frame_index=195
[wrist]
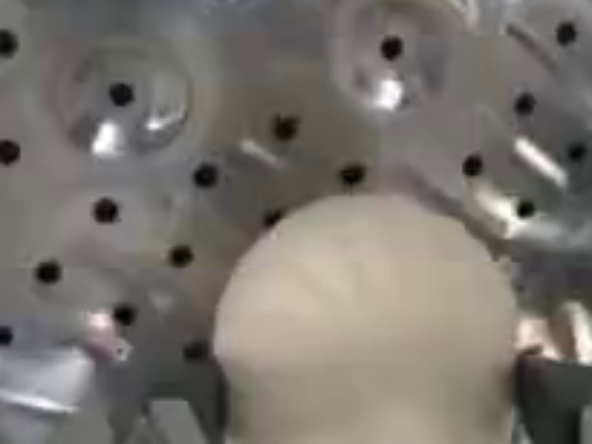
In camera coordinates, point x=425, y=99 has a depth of 25.9 cm.
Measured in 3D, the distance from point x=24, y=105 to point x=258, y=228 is 7.1 cm.
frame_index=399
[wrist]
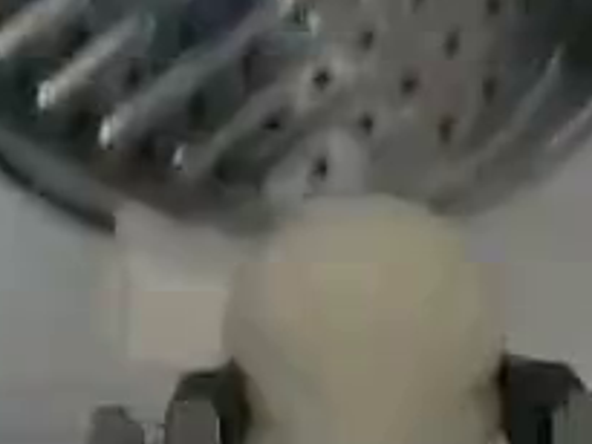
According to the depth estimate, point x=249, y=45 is 34.1 cm from the camera.
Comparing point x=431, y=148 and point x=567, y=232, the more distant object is point x=567, y=232.
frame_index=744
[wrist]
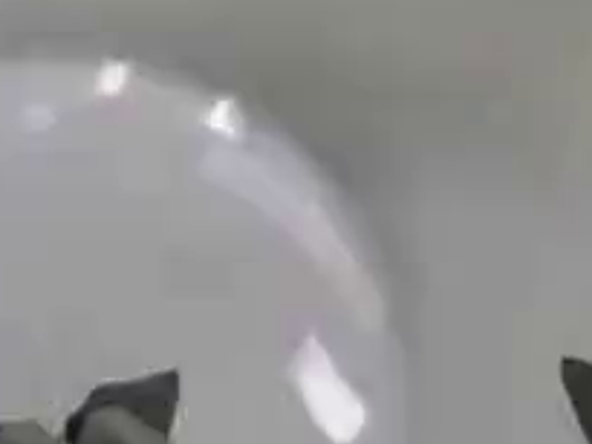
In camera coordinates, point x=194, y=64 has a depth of 44.8 cm.
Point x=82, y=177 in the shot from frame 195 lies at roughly 24.7 cm from the camera.
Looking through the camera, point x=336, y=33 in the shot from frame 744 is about 46.6 cm away.
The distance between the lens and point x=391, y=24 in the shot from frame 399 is 35.5 cm.
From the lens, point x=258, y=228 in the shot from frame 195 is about 26.4 cm away.
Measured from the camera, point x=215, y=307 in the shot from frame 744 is 44.5 cm away.
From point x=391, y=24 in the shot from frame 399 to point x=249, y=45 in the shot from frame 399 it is 5.6 cm.
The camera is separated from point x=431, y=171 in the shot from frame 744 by 48.1 cm.
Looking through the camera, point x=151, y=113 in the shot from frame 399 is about 33.0 cm away.
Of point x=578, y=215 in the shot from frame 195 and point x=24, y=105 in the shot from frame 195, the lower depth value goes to point x=24, y=105 in the shot from frame 195.
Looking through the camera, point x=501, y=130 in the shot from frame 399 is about 35.2 cm away.
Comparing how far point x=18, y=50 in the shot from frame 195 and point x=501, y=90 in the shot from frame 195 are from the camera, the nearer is point x=18, y=50 in the shot from frame 195.
